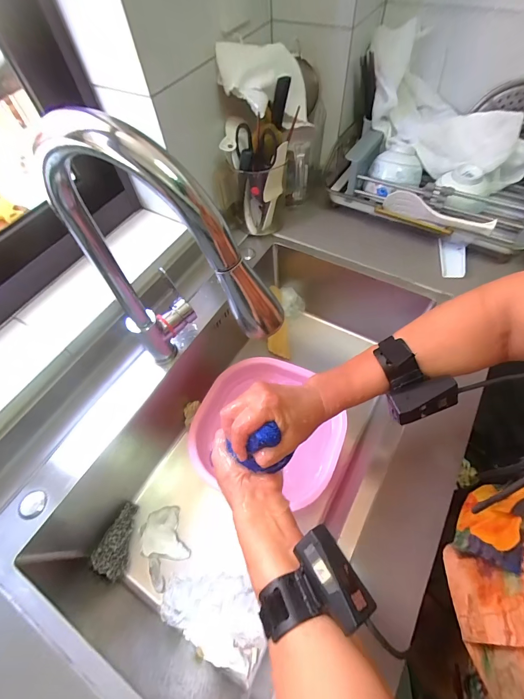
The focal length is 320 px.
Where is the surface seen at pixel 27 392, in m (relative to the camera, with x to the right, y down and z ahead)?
(-0.363, 0.066, 0.487)

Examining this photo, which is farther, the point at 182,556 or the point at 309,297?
the point at 309,297

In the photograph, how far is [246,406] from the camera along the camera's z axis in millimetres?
347

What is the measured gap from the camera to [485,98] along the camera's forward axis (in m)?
0.62

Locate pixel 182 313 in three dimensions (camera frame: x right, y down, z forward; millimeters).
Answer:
(-134, -61, 535)

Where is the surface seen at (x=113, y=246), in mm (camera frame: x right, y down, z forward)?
(-295, -204, 624)

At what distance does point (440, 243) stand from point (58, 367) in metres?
0.77

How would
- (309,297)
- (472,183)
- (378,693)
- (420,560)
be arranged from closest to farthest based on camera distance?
(378,693), (420,560), (472,183), (309,297)

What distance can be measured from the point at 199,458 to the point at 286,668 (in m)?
0.37

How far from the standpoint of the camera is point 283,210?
30.18 inches

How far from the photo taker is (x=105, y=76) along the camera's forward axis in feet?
1.56

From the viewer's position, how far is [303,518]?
584 mm

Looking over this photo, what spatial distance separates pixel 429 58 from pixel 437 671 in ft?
3.59

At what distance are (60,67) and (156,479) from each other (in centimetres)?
70.9

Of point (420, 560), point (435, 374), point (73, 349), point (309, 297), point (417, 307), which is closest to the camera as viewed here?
point (435, 374)

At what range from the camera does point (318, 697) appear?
0.720ft

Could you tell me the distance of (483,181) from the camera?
0.61 m

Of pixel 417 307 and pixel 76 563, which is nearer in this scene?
pixel 76 563

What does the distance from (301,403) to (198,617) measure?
427mm

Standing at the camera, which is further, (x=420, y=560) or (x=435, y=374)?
(x=420, y=560)

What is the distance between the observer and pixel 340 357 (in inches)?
33.09

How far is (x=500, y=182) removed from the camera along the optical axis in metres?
0.64

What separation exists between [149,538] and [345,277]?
738mm
